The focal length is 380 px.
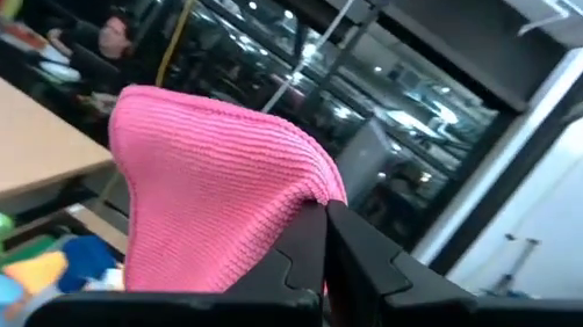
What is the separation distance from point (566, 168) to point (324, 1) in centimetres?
231.2

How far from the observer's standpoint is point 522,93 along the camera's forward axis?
10.657 feet

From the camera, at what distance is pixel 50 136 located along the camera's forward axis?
3.597 ft

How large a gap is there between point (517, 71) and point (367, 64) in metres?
1.256

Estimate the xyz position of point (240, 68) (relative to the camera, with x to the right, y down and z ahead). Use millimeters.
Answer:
(-450, -839, 3296)

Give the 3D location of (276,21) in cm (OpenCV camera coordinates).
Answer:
(-12.9, -123.8, 323.3)

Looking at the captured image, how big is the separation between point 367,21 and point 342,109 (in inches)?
30.75

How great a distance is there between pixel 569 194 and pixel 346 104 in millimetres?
1855

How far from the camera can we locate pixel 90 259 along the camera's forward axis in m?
0.401

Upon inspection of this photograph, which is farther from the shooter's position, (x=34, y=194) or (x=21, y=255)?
(x=34, y=194)

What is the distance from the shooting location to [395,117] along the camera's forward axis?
3389mm

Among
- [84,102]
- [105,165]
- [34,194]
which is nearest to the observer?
[34,194]

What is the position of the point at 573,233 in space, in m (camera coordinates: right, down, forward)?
(2.177, 0.543, 2.983)

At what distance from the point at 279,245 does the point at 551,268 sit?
12.072 feet

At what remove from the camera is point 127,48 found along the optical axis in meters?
2.886

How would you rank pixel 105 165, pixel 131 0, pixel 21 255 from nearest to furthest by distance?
pixel 21 255 → pixel 105 165 → pixel 131 0

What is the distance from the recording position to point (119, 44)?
109.60 inches

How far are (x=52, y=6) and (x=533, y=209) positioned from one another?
4.190 m

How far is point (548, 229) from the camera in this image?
299.1 centimetres

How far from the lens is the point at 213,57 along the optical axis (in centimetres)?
327.3

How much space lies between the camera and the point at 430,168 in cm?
347.7

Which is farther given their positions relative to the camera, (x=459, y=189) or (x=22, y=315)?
(x=459, y=189)

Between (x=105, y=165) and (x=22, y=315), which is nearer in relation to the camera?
(x=22, y=315)
